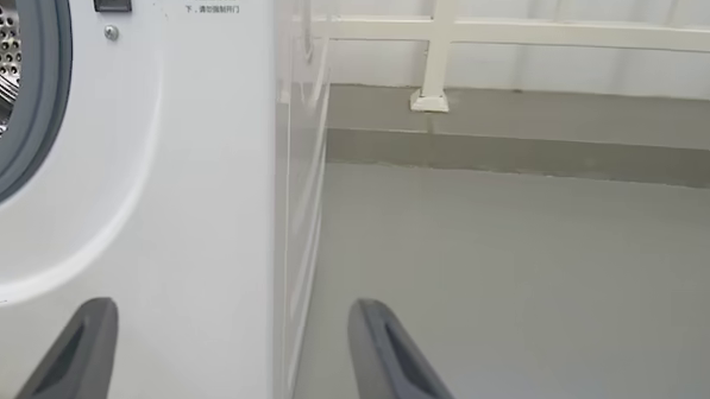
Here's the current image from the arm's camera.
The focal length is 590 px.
The spot at pixel (623, 198) vs the spot at pixel (26, 219): is the first one nearer the camera? Answer: no
Which of these two is further from the camera: the spot at pixel (266, 23), the spot at pixel (673, 382)? Answer: spot at pixel (673, 382)
The spot at pixel (678, 71) is how far from the camera (inches)? Digits only. Answer: 50.9
The spot at pixel (396, 52) — depth (inches)? Digits only. Answer: 47.6
The spot at pixel (564, 149) is how far from the camera (inches)? Digits only. Answer: 44.5
